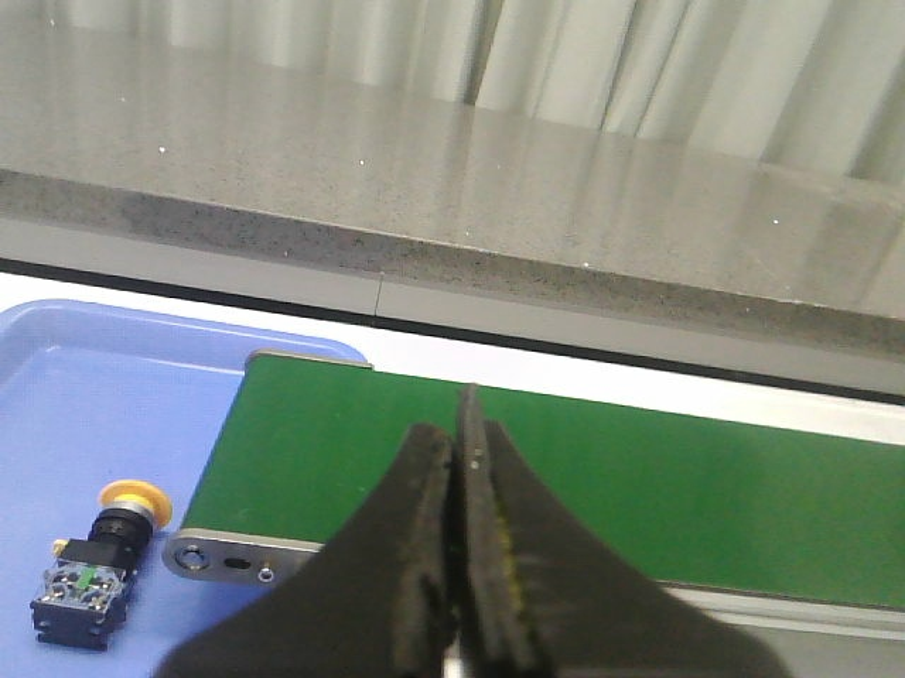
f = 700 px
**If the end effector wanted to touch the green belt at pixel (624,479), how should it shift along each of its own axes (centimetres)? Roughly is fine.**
The hand-frame displacement from the fingertips to the green belt at pixel (624,479) is 10 cm right, 16 cm down and 24 cm forward.

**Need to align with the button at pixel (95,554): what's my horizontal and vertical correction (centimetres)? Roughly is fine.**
Translate 17 cm left and 15 cm down.

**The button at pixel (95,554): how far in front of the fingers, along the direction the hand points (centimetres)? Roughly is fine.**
Close to 18 cm.

